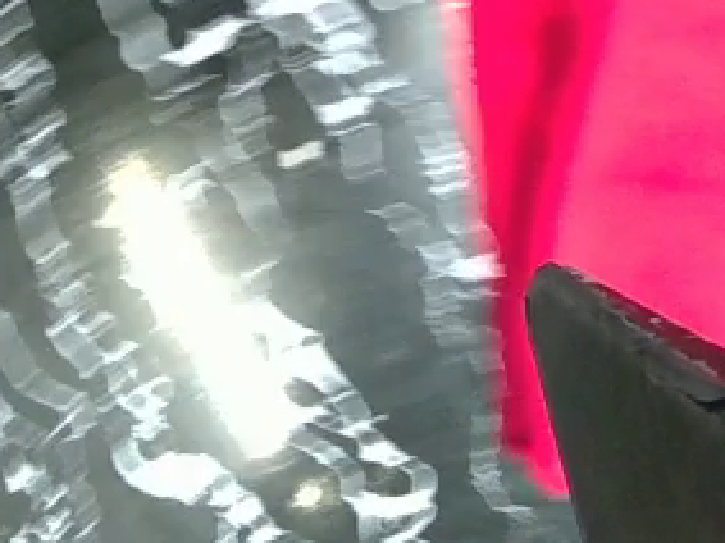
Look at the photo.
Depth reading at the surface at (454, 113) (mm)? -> 329 mm.
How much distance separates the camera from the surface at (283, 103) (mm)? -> 324 mm.
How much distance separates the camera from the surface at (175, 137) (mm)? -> 324 mm.
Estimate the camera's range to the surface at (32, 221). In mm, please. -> 328 mm.
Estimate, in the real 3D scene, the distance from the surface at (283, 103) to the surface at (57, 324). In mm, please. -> 109 mm.
